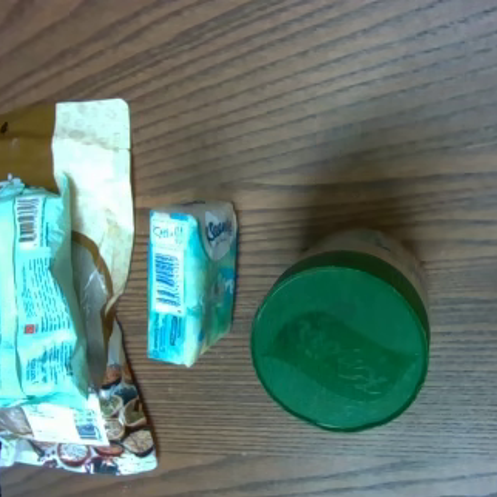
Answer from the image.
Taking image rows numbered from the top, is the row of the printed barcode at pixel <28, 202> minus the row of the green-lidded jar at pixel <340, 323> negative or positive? Negative
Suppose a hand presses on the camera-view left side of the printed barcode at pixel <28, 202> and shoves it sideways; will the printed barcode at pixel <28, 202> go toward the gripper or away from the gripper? Toward the gripper
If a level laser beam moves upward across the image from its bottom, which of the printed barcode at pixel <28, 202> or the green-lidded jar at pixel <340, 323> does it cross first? The green-lidded jar
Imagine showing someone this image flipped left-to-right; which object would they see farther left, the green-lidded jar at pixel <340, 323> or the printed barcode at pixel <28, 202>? The green-lidded jar
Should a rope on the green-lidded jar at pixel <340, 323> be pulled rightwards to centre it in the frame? No
